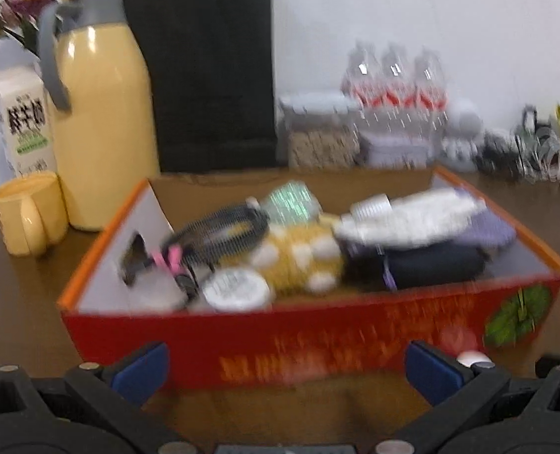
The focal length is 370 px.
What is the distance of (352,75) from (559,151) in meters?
0.477

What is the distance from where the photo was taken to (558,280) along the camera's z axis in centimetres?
20.1

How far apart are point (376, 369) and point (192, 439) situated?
121 millimetres

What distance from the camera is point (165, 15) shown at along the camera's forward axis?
465mm

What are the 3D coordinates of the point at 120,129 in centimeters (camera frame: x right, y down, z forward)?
(-18.9, -11.8, 40.2)

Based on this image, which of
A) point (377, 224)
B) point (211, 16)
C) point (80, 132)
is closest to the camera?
point (377, 224)

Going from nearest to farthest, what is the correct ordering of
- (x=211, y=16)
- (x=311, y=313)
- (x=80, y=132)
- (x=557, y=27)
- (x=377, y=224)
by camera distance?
(x=311, y=313) < (x=377, y=224) < (x=80, y=132) < (x=211, y=16) < (x=557, y=27)

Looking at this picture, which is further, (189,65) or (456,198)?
(189,65)

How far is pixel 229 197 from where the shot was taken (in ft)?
1.294

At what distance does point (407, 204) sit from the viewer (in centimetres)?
26.1

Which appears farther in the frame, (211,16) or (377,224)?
(211,16)

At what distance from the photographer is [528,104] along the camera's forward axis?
66.7cm

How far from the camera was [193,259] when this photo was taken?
0.240m

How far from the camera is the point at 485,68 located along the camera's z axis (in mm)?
630

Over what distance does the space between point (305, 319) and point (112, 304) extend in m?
0.137

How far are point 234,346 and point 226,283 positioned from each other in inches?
1.94

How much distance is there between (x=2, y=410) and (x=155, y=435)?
0.048 meters

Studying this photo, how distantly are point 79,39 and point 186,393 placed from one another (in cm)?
39.2

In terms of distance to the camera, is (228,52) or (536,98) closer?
(228,52)

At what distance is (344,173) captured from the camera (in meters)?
0.394

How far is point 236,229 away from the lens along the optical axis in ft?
0.984

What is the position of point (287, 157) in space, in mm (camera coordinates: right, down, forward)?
(13, -114, 603)

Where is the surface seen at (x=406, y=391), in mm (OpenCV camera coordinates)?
(80, 104, 209)
